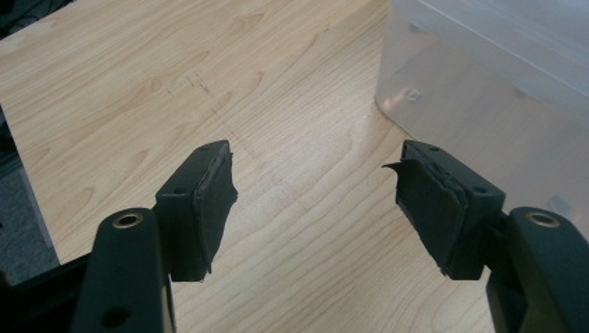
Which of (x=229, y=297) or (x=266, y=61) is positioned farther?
(x=266, y=61)

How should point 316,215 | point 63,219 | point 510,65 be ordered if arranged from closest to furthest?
point 510,65, point 316,215, point 63,219

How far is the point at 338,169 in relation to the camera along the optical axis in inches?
8.55

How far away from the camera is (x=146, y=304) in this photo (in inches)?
2.01

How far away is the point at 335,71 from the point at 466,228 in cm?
20.5

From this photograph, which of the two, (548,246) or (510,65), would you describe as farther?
(510,65)

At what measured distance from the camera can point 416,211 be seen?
0.098 m

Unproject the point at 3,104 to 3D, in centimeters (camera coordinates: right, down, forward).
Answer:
(-27.7, -5.9, 28.5)

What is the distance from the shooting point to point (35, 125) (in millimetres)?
270

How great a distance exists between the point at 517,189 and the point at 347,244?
0.104 metres

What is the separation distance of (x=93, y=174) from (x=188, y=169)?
0.655 ft

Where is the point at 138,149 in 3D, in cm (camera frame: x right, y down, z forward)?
(-12.8, -1.4, 24.6)

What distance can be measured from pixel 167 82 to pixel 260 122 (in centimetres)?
10.2

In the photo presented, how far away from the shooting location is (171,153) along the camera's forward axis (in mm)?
240

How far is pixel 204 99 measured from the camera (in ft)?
0.853

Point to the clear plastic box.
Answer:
(486, 77)

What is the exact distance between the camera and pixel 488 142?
6.64 inches

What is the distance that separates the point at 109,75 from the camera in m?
0.287
